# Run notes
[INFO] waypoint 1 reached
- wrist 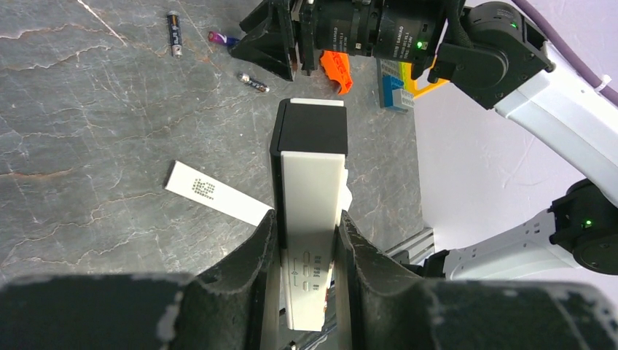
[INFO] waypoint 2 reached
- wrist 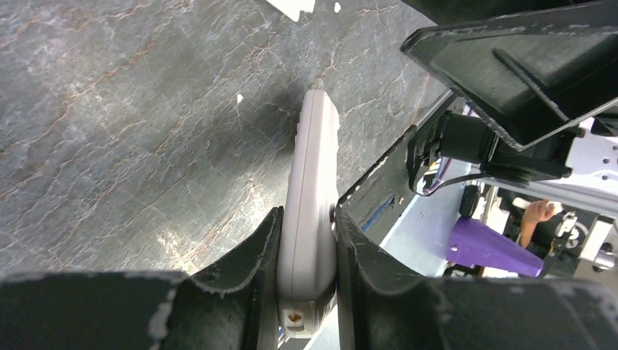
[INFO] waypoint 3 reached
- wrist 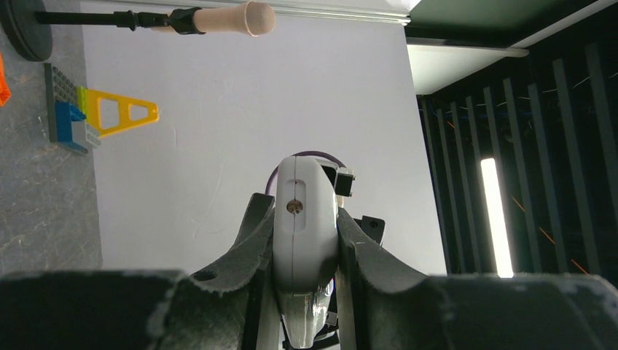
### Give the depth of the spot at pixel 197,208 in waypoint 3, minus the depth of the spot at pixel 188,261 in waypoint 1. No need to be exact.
48 cm.

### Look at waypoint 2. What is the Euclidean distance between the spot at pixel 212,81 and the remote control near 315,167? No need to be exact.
6 cm.

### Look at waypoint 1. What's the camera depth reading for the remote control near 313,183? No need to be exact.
10 cm.

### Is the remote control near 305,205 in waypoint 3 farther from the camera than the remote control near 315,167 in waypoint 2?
Nope.

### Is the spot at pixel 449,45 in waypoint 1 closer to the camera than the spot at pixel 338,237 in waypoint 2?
Nope.

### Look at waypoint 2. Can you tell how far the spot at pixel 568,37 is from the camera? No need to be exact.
13 cm.

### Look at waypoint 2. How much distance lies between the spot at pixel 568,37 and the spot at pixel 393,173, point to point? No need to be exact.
24 cm.

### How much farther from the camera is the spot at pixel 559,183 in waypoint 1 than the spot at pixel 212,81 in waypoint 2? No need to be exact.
54 cm.

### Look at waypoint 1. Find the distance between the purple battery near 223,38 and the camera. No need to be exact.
34 cm.

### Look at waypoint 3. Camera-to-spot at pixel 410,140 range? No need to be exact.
102 cm.

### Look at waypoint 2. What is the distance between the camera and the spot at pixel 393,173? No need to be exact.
36 cm.

